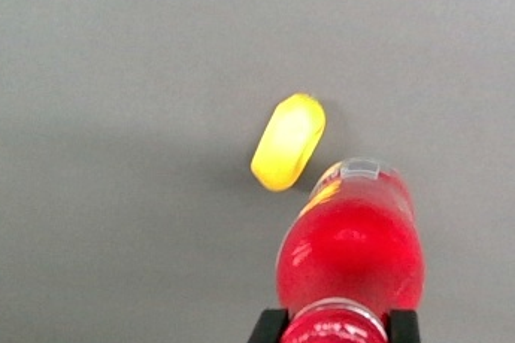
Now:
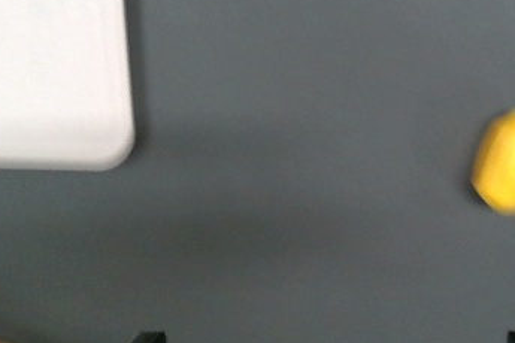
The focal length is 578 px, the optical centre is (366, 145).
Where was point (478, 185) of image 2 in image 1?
[252, 163]
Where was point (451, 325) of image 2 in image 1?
[227, 304]
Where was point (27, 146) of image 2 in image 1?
out of view
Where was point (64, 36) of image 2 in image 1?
out of view
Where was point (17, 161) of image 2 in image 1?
out of view
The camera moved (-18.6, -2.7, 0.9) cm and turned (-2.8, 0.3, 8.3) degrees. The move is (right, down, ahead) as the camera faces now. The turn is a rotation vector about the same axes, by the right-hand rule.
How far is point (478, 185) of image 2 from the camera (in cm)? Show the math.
Same point in image 1: (252, 163)
Lens distortion: small
Corrected for the turn = (252, 163) rotated by (2.8, -0.3, -8.3) degrees = (251, 151)
Shift in x = 251 - 478 = -227 px
Pixels from centre = 251 - 366 = -115 px
Depth = (focal length · move right - pixels from centre · move ahead) / shift = (578 · (-18.6) - (-115) · 0.9) / (-227) = (-10750.8 - (-103.5)) / (-227) = -10647.3 / (-227) = 46.9 cm
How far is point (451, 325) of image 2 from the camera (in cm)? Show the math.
Same point in image 1: (227, 304)
Lens distortion: small
Corrected for the turn = (227, 304) rotated by (2.8, -0.3, -8.3) degrees = (248, 293)
Shift in x = 248 - 451 = -203 px
Pixels from centre = 248 - 366 = -118 px
Depth = (focal length · move right - pixels from centre · move ahead) / shift = (578 · (-18.6) - (-118) · 0.9) / (-203) = (-10750.8 - (-106.2)) / (-203) = -10644.6 / (-203) = 52.4 cm
